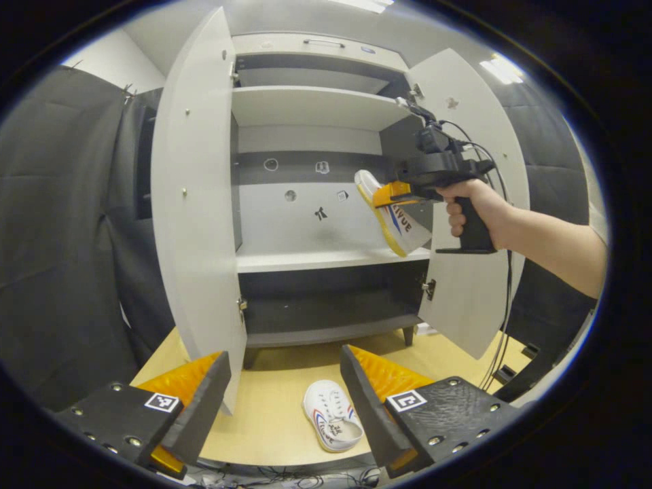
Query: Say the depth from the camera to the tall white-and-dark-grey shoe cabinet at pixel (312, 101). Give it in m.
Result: approx. 0.453 m
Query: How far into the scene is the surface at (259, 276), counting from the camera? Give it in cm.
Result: approx. 64.6 cm
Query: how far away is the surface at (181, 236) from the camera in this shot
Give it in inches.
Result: approx. 6.2 in
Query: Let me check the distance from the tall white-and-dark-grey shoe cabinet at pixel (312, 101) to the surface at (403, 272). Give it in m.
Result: approx. 0.606 m
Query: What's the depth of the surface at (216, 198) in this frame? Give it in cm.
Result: approx. 28.3 cm
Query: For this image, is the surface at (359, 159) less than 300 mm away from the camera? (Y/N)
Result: N
